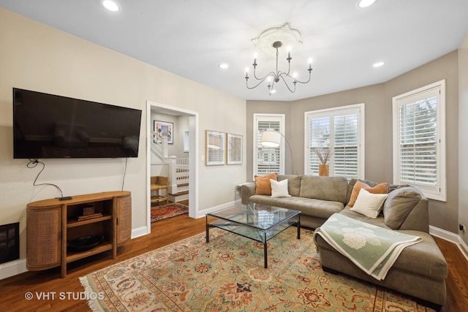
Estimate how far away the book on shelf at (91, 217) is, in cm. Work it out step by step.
Edge pixels: (77, 219), (102, 214)
Actual span ≈ 29.2 cm
Apparent span = sqrt((102 - 77)^2 + (219 - 214)^2) = 25 px
Focal length ≈ 200 px
Depth = focal length * actual span / apparent span = 200 * 29.2 / 25 = 233.6 cm
